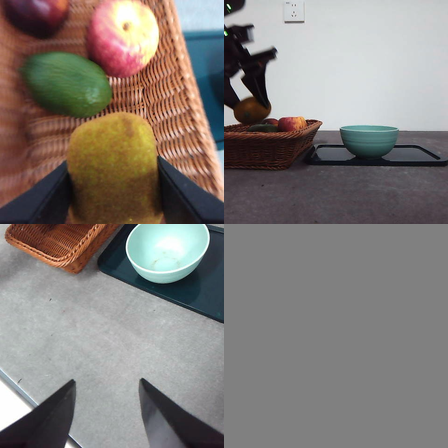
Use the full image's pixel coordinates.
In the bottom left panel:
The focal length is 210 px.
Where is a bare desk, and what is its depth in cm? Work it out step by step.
Position in the image: (93, 326)
Edges: (70, 434), (121, 282)
Apparent span = sqrt((121 - 70)^2 + (434 - 282)^2) = 160 px
True span: about 26.1 cm
Depth = focal length * true span / apparent span = 210 * 26.1 / 160 = 34.3 cm
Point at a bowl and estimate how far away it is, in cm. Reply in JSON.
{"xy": [167, 249], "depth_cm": 37.2}
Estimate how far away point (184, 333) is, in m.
0.312
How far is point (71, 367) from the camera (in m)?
0.338
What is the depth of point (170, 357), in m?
0.304
